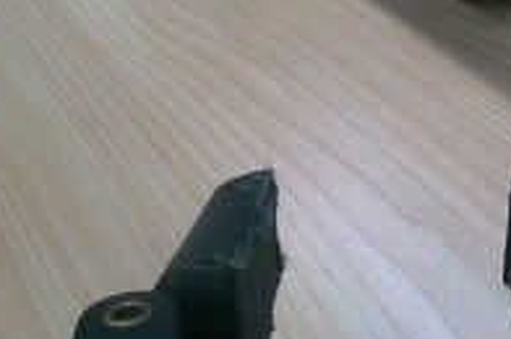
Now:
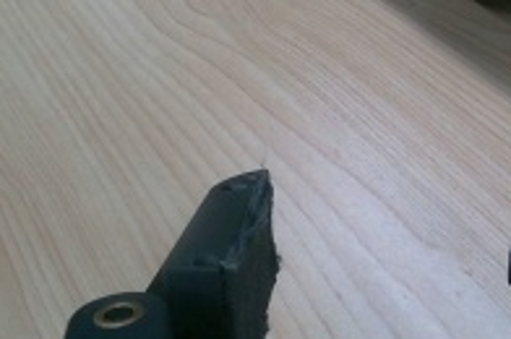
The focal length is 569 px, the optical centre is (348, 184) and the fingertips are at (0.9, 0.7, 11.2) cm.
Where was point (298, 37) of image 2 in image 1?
[285, 32]
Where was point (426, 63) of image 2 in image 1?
[408, 54]
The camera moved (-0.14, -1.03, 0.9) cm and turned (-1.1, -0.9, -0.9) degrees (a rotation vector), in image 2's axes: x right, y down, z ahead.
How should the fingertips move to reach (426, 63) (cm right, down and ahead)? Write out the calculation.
In image 1: (408, 54)
Lens distortion: small
Corrected for the turn = (408, 54) rotated by (1.1, 0.9, 0.9) degrees = (419, 43)
Disparity in y = 43 − 63 = -20 px
Pixels from centre = 43 − 184 = -141 px
Depth = (focal length × move down − pixels from centre × move ahead) / disparity = (569 × (-1.03) − (-141) × 0.9) / (-20) = (-586.07 − (-126.9)) / (-20) = -459.17 / (-20) = 23.0 cm
Right of the camera = (x − centre x) × depth / focal length = (426 − 348) × 23.0 / 569 = 3.2 cm
Down from the camera = (y − centre y) × depth / focal length = (63 − 184) × 23.0 / 569 = -4.9 cm
From the fingertips = (right, down, depth) − fingertips = (3.2, -4.9, 23.0) − (0.9, 0.7, 11.2) = (2.3, -5.6, 11.8) cm
Is that point where the fingertips would close? no
